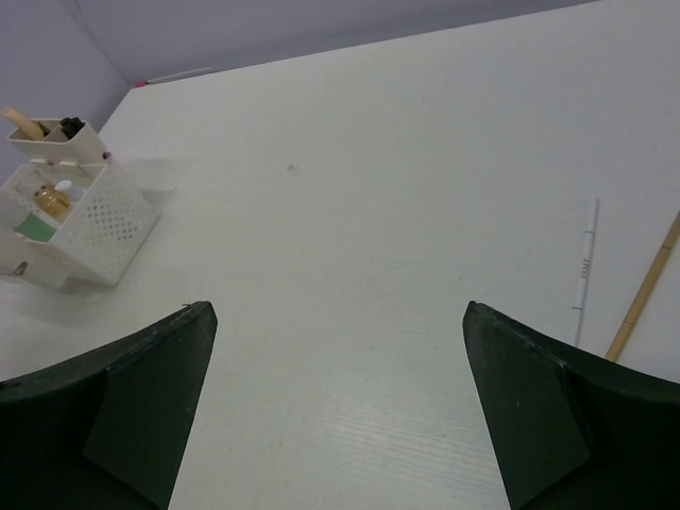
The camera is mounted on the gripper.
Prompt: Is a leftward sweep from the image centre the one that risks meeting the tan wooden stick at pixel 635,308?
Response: no

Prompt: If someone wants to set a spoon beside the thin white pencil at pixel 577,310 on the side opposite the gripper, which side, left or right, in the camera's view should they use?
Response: right

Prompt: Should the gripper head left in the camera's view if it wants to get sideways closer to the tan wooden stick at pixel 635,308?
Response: no

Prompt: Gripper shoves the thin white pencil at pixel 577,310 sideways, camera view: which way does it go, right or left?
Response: right

